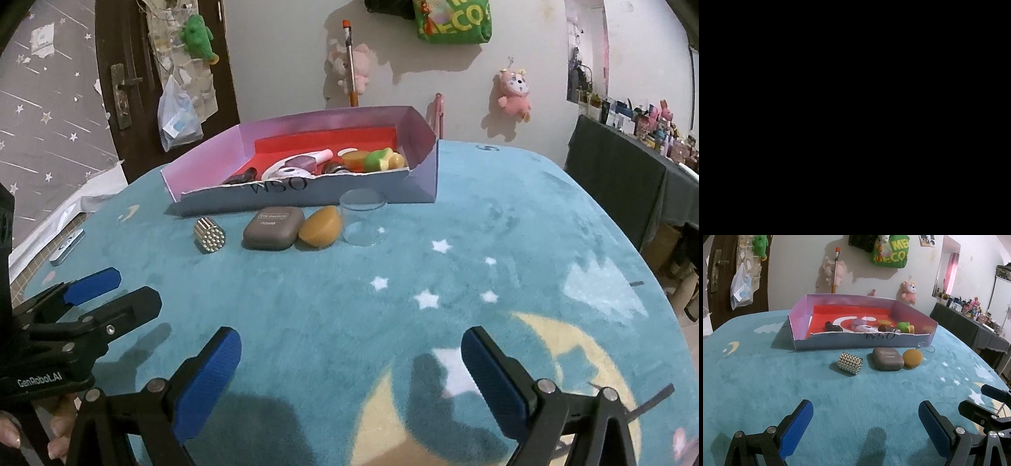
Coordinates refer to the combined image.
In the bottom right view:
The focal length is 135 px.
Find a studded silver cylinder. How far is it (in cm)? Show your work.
Position in the image: (850, 363)
Edges: (839, 359), (861, 367)
Apparent size = √((861 − 839)² + (367 − 359)²) = 23 px
Physical size ≈ 3.4 cm
Distance = focal length × physical size ÷ apparent size = 135 × 3.4 ÷ 23 = 20.0 cm
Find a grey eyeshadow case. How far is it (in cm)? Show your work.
Position in the image: (888, 359)
Edges: (872, 359), (903, 359)
Apparent size = 903 − 872 = 31 px
Physical size ≈ 5.2 cm
Distance = focal length × physical size ÷ apparent size = 135 × 5.2 ÷ 31 = 22.6 cm
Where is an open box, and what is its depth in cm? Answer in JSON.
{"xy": [861, 339], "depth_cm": 23.8}
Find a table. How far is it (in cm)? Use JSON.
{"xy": [757, 390], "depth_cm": 13.7}
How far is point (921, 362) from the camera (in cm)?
25.4
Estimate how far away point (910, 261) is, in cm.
100.5
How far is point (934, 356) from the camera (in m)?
0.28
